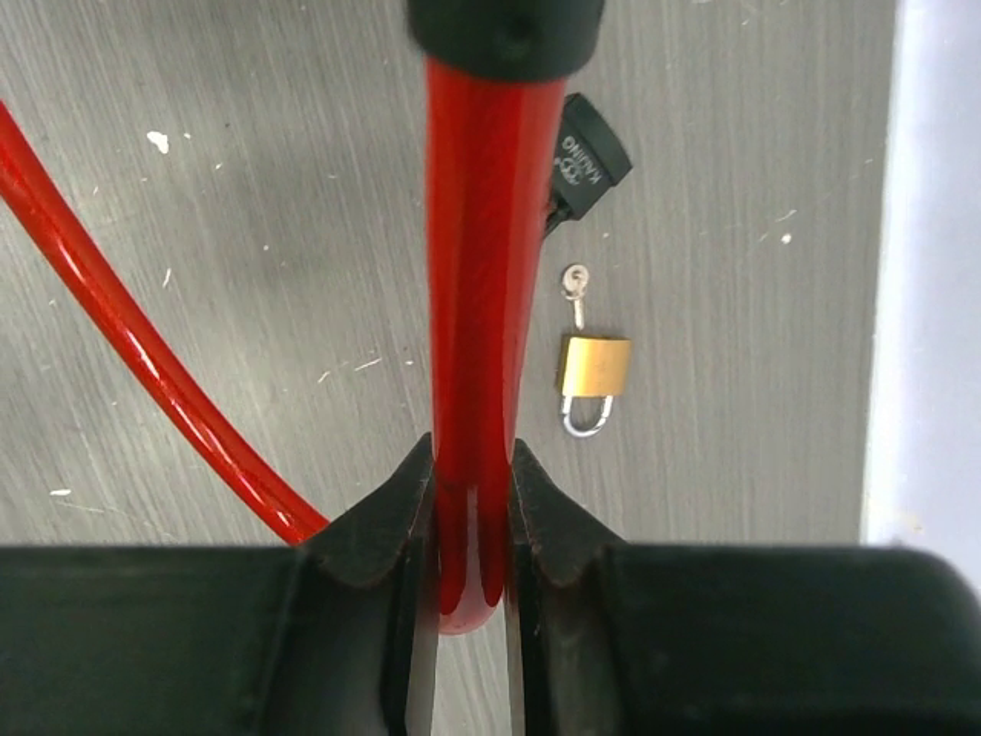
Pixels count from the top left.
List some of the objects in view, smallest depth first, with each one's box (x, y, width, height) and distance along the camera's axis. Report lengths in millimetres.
1. silver key: [561, 264, 28, 67]; 391 mm
2. brass padlock: [559, 264, 73, 175]; 395 mm

